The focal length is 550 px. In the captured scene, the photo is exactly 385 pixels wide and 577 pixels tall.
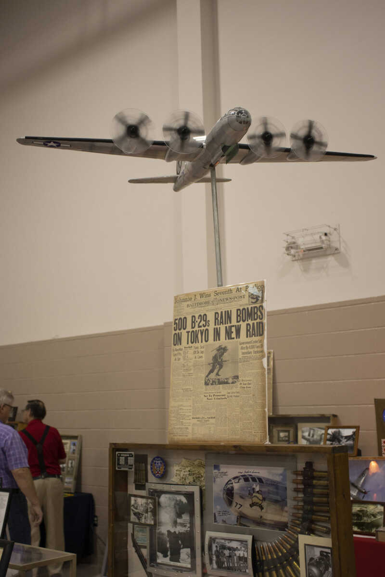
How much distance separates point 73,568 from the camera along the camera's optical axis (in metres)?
2.12

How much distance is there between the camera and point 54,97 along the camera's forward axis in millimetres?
7367

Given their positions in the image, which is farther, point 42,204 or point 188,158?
point 42,204

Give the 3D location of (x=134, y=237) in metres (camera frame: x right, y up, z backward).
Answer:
(-0.65, 0.56, -6.17)

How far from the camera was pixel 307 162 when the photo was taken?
10.6 feet

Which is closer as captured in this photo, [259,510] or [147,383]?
[259,510]

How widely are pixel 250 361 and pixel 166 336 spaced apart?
3437 mm

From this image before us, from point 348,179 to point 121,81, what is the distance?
3.28 meters

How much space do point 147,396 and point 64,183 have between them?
118 inches

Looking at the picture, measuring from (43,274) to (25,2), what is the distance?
13.5ft

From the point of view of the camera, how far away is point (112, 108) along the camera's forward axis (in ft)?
21.7

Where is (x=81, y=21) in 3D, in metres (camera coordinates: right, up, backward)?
(-1.44, 3.47, -7.20)

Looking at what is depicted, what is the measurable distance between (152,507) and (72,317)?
182 inches

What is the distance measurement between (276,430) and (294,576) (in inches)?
105

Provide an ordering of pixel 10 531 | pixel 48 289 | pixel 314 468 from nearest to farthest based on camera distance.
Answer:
pixel 314 468
pixel 10 531
pixel 48 289

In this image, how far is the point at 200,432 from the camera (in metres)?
2.15

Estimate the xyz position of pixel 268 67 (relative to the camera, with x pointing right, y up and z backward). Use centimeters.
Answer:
(72, 210, -528)

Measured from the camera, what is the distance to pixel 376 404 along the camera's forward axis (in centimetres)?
365

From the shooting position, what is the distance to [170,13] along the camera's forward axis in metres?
6.22

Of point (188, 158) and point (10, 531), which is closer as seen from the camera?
point (188, 158)

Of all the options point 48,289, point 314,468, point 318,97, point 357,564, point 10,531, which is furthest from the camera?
point 48,289

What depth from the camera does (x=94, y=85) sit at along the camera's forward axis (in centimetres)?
689

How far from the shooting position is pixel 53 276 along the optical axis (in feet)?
22.7
